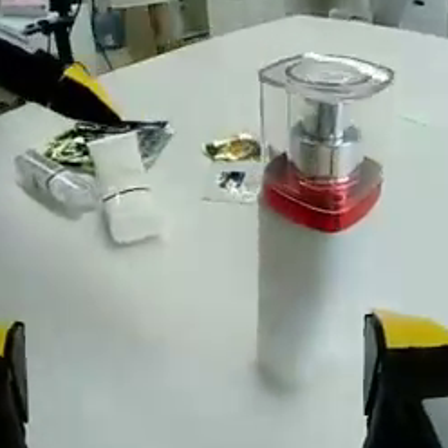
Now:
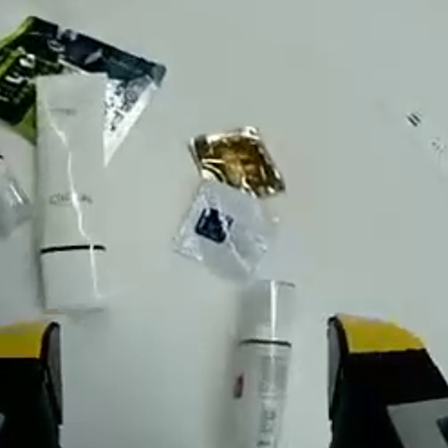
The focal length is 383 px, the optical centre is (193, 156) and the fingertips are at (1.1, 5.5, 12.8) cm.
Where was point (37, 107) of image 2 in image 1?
[90, 155]
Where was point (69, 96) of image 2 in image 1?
[112, 144]
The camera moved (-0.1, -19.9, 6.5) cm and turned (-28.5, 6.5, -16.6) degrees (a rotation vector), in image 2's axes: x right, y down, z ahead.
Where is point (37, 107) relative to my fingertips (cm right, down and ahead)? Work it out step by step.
Same point in image 1: (90, 155)
Lens distortion: large, but it has little effect on this depth
With the camera's turn undone = (90, 155) rotated by (28.5, -6.5, 16.6) degrees = (57, -101)
Shift in y = -101 − 107 = -208 px
Pixels from centre = -101 − 156 = -257 px
Depth = (focal length × move down − pixels from centre × move ahead) ÷ shift = (383 × (-19.9) − (-257) × 6.5) ÷ (-208) = (-7621.7 − (-1670.5)) ÷ (-208) = -5951.2 ÷ (-208) = 28.6 cm
Right of the camera ≈ -12.5 cm
Down from the camera ≈ -3.9 cm
From the fingertips = (right, down, depth) − fingertips = (-12.5, -3.9, 28.6) − (1.1, 5.5, 12.8) = (-13.6, -9.4, 15.8) cm
Is that point where the fingertips would close? no
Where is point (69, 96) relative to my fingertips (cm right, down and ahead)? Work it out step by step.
Same point in image 1: (112, 144)
Lens distortion: small
With the camera's turn undone = (112, 144) rotated by (28.5, -6.5, 16.6) degrees = (86, -107)
Shift in y = -107 − 96 = -203 px
Pixels from centre = -107 − 156 = -263 px
Depth = (focal length × move down − pixels from centre × move ahead) ÷ shift = (383 × (-19.9) − (-263) × 6.5) ÷ (-203) = (-7621.7 − (-1709.5)) ÷ (-203) = -5912.2 ÷ (-203) = 29.1 cm
Right of the camera ≈ -9.9 cm
Down from the camera ≈ -4.8 cm
From the fingertips = (right, down, depth) − fingertips = (-9.9, -4.8, 29.1) − (1.1, 5.5, 12.8) = (-11.0, -10.3, 16.3) cm
Is that point where the fingertips would close? no
